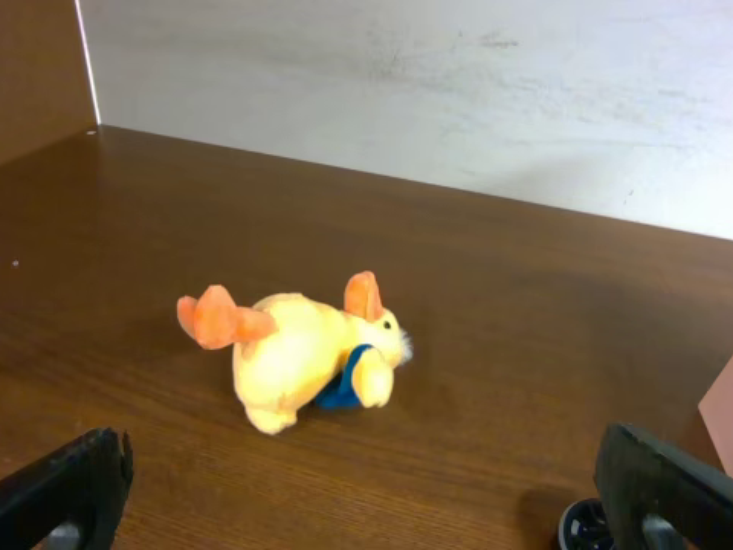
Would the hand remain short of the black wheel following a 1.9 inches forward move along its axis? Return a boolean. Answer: True
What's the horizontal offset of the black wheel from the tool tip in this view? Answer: Looks like 4.1 inches to the right.
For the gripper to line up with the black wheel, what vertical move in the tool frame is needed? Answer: Nudge it 5.4 inches down.
